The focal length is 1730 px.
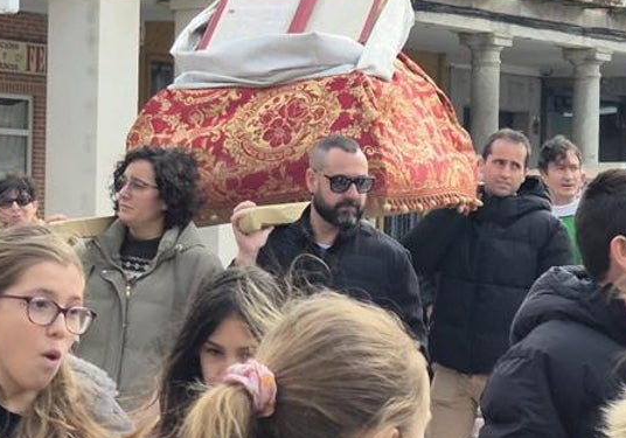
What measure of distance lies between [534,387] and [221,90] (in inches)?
157

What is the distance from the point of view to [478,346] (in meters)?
8.09

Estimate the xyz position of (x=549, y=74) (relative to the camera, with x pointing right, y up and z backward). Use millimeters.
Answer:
(4307, 2638, -31501)

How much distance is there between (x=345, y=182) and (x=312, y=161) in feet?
0.52

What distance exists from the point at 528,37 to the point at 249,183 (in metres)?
19.3

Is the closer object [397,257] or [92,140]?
[397,257]

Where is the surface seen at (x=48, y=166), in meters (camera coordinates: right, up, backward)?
(-2.98, 0.59, -19.47)

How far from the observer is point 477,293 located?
8126 mm

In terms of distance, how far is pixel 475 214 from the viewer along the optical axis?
821 cm

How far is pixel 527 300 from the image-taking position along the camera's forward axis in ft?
14.4

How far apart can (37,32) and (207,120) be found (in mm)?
14533

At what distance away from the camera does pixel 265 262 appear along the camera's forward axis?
22.8ft

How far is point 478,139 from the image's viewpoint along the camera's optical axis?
25560mm

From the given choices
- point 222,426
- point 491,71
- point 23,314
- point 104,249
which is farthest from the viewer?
point 491,71

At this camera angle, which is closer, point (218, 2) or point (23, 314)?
point (23, 314)

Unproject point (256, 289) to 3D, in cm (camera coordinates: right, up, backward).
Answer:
(-13, -16, -406)

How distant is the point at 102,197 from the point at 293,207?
490 inches

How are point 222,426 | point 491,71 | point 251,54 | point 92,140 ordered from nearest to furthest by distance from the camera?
point 222,426 < point 251,54 < point 92,140 < point 491,71

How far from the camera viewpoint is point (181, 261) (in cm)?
619

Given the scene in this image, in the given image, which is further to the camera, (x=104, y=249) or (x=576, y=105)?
(x=576, y=105)

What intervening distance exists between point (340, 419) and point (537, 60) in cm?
2814

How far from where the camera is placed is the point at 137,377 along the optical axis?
605 centimetres

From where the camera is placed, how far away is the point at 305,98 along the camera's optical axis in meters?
7.51
